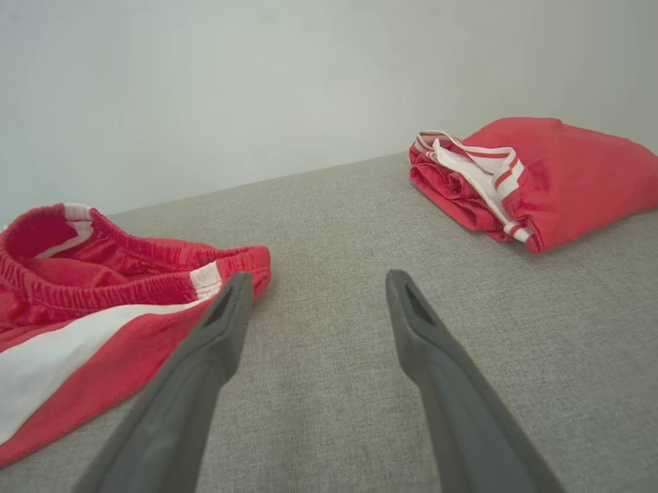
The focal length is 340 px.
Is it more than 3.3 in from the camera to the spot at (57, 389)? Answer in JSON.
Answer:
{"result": true}
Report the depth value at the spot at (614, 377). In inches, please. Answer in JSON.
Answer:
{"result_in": 5.8}
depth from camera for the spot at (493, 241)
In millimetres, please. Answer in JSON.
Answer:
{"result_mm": 237}
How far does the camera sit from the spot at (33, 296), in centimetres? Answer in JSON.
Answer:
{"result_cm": 19.9}
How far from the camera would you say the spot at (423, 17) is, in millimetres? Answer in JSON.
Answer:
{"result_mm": 512}
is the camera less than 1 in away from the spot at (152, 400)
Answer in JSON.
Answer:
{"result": false}
